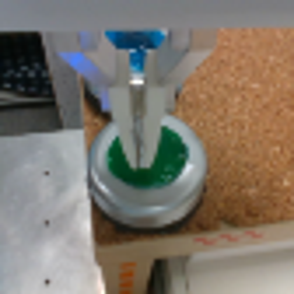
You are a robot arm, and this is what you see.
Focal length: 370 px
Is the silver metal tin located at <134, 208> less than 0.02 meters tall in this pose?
No.
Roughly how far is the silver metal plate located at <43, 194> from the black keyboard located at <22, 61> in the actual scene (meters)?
1.255 meters.
